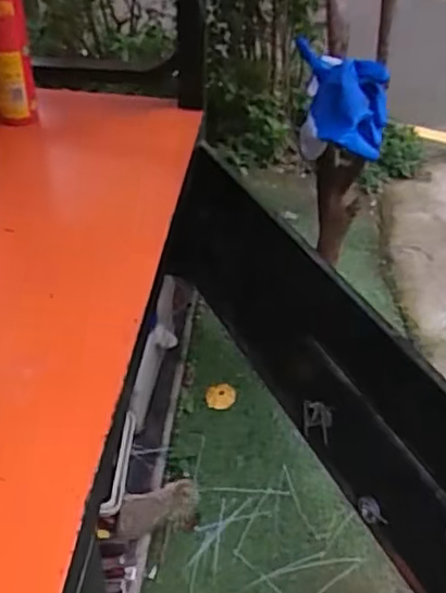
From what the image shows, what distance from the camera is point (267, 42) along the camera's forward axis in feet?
6.801

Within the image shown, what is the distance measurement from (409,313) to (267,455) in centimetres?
59.9

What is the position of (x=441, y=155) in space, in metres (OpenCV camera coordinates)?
(0.802, -0.518, 2.347)

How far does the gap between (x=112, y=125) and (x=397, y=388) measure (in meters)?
0.710

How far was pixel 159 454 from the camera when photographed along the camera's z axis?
44.53 inches

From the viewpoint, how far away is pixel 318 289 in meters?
1.264

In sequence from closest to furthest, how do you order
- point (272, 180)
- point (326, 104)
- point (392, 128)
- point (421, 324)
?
point (326, 104) → point (421, 324) → point (272, 180) → point (392, 128)

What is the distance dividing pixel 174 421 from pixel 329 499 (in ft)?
1.012

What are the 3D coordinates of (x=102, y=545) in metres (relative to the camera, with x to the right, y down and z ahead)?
(-0.172, 0.358, 0.957)

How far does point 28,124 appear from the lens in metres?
1.122

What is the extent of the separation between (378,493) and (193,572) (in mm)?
311

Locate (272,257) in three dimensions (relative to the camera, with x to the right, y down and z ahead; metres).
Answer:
(0.097, -0.076, 1.269)

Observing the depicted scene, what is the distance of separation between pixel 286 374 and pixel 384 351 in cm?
28.1

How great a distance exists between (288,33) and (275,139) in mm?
363

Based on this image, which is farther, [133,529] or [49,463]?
[133,529]

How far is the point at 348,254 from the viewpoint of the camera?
176.7 cm

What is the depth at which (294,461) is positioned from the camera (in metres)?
1.172

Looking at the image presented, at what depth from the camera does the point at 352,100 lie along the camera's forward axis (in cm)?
85.4

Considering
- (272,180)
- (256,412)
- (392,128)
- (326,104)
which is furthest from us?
(392,128)

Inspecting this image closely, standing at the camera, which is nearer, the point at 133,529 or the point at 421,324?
the point at 133,529

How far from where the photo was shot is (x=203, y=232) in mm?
1326

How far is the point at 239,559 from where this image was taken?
41.16 inches

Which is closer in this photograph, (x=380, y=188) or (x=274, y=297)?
(x=274, y=297)
